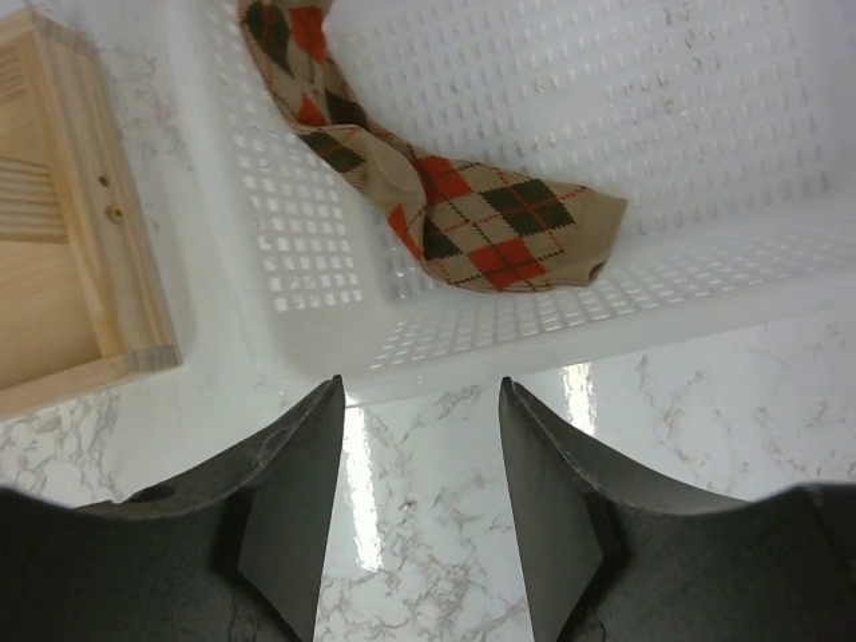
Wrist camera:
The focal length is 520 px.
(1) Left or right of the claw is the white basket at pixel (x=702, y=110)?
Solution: Right
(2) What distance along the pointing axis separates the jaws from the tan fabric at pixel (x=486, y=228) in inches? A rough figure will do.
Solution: 6 in
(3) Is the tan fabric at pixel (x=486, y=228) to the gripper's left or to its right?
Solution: Right
